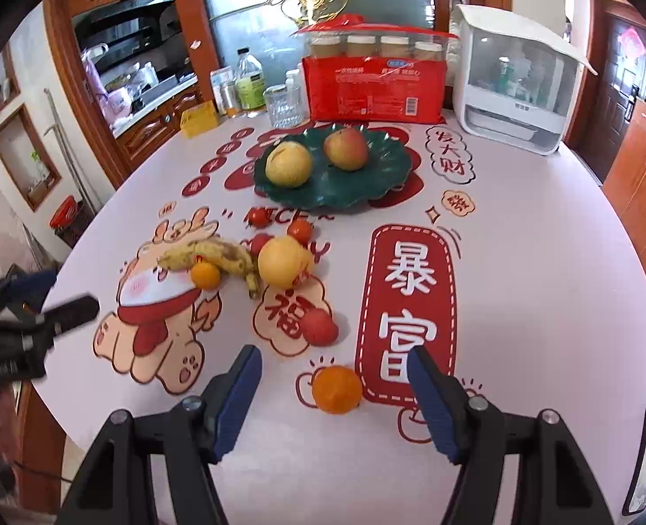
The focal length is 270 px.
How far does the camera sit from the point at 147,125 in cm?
118.7

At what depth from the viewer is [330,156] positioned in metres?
0.368

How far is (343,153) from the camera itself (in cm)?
35.3

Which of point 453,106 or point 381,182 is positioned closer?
point 381,182

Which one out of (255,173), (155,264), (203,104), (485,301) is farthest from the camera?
(203,104)

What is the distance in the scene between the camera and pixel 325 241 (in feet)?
1.033

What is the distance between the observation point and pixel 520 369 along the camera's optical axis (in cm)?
19.2

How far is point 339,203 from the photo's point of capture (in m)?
0.325

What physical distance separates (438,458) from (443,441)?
161 mm

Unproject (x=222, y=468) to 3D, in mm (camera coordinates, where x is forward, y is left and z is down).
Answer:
(173, 91, 177)

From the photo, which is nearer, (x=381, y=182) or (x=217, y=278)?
(x=217, y=278)

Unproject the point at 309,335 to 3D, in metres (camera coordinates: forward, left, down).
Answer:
(0.221, 0.012, 0.061)

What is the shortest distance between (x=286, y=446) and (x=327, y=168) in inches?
14.48

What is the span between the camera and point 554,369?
0.594 feet

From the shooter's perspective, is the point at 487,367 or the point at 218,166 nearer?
the point at 487,367

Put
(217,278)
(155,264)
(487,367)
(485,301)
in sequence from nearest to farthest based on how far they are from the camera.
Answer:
(487,367), (485,301), (217,278), (155,264)

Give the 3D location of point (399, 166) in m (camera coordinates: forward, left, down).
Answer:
(0.360, -0.109, -0.139)

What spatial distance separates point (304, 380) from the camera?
0.718 ft

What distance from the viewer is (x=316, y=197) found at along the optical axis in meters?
0.357

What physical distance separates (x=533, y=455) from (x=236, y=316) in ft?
0.883

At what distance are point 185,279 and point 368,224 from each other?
238mm

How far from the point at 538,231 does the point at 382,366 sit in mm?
296

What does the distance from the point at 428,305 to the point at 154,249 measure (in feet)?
1.243
